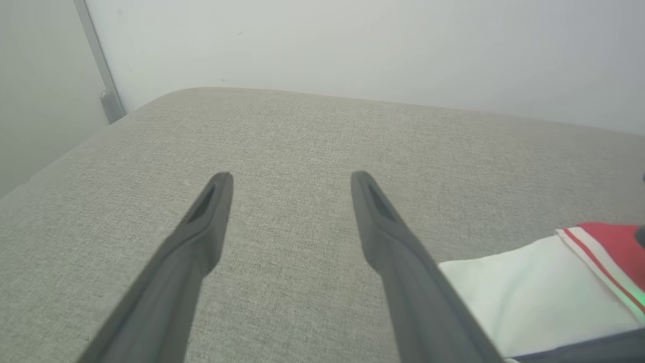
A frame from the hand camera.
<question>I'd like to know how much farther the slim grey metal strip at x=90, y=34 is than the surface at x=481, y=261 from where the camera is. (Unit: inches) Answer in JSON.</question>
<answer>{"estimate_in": 17.3}</answer>
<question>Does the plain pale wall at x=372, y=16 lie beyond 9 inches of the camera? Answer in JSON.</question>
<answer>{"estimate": true}</answer>
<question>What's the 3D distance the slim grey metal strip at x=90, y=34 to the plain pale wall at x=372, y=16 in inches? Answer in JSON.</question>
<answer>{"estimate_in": 26.4}</answer>
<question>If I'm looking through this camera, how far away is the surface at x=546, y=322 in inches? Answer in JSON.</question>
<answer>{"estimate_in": 7.4}</answer>
